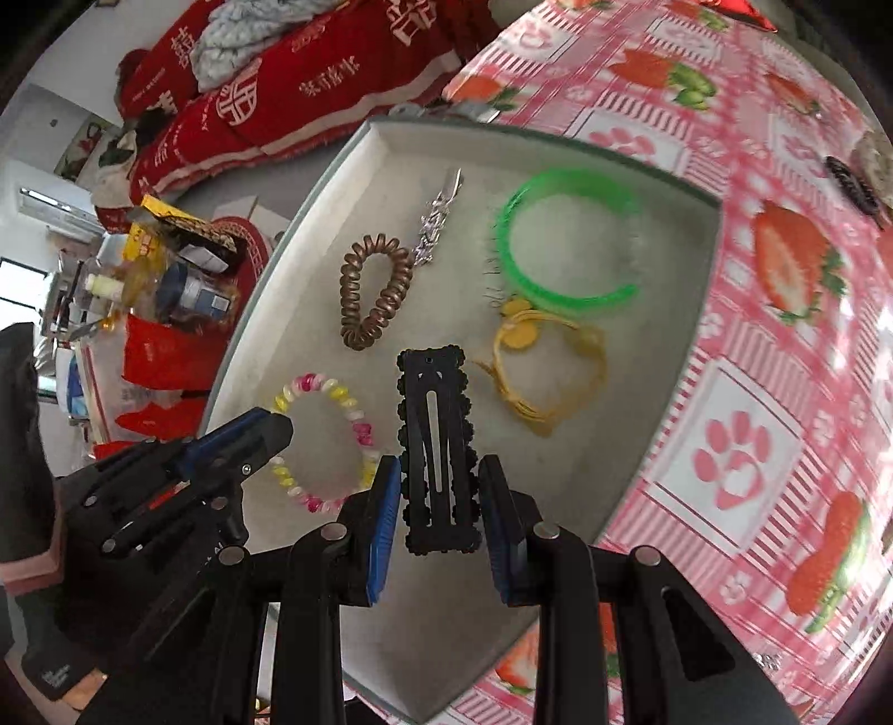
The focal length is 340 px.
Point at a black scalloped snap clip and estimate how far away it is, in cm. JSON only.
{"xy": [438, 446], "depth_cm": 12.7}
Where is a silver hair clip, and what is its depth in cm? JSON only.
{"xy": [438, 221], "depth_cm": 16.7}
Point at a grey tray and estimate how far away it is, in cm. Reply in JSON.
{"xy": [291, 290], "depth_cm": 19.6}
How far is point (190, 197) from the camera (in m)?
1.36
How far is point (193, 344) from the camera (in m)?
0.43
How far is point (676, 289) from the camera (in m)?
0.12
